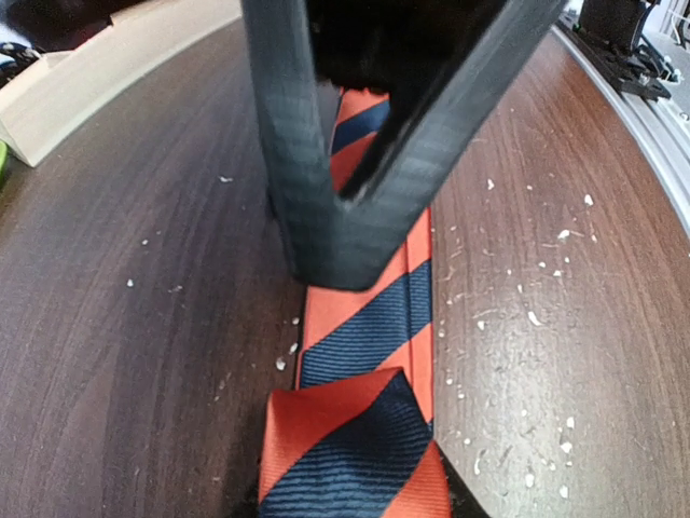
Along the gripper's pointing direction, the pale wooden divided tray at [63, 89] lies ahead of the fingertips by 16 centimeters.
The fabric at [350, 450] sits 3 centimeters from the gripper's fingertips.
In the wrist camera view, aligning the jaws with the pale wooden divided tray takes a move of 22 centimeters to the left and 13 centimeters up.
